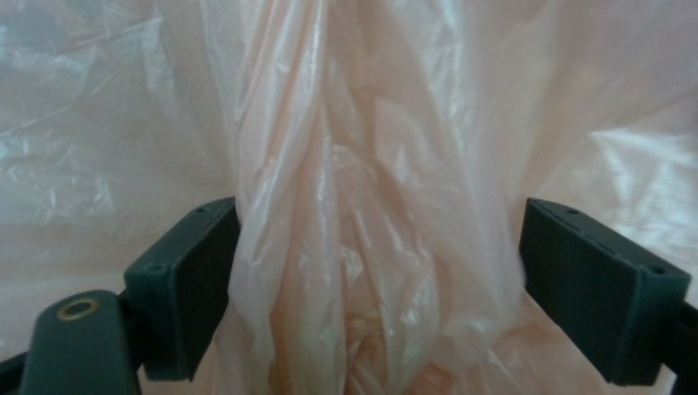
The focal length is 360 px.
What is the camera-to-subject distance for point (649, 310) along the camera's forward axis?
62 millimetres

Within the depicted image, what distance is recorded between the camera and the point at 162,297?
0.062m

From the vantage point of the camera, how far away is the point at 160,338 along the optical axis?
0.213 ft

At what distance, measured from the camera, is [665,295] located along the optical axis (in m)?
0.061
